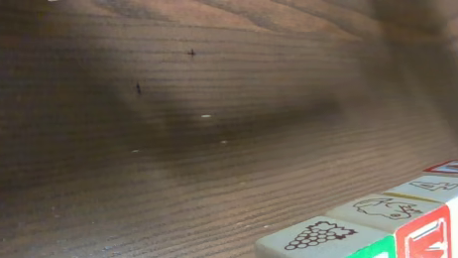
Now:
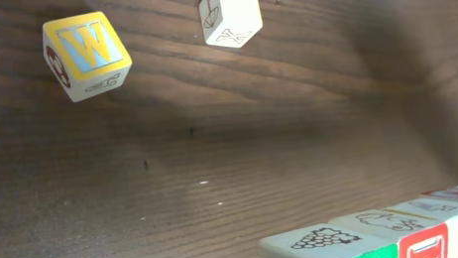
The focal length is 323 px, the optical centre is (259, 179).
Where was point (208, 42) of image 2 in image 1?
out of view
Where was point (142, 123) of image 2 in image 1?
[134, 38]
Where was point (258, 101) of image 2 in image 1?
[267, 30]
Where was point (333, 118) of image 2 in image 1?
[347, 60]
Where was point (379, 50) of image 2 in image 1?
out of view
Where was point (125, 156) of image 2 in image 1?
[114, 74]
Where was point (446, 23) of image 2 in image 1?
out of view
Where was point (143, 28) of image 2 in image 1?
out of view
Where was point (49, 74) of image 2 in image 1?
out of view
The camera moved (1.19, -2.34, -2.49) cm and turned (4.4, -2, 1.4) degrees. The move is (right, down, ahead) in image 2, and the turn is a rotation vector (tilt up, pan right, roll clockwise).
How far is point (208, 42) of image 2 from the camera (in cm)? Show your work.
Same point in image 1: out of view, so can't triangulate
Depth by eye ≈ 22.6 cm
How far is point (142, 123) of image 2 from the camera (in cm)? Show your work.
Same point in image 1: (134, 38)
Lens distortion: small
Corrected for the turn = (134, 38) rotated by (-4.4, 2, -1.4) degrees = (147, 71)
Disparity in y = 71 − 123 = -52 px
Pixels from centre = 71 − 179 = -108 px
Depth = (focal length × move down − pixels from centre × move ahead) / disparity = (323 × (-2.34) − (-108) × (-2.49)) / (-52) = (-755.82 − 268.92) / (-52) = -1024.74 / (-52) = 19.7 cm
